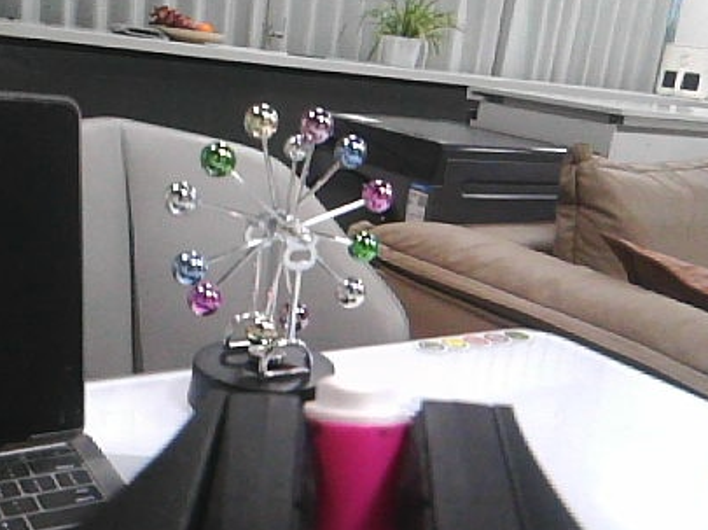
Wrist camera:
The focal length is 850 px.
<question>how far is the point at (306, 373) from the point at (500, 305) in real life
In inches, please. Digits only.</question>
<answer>33.6</answer>
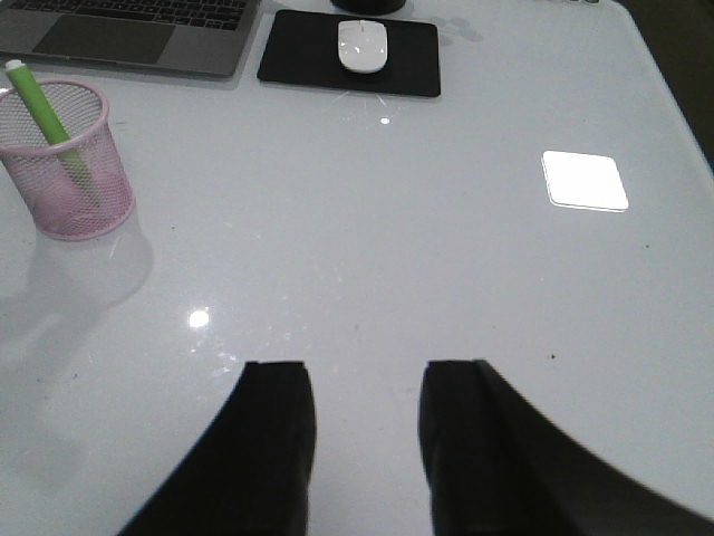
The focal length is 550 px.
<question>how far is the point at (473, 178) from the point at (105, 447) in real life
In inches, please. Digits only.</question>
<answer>15.2</answer>
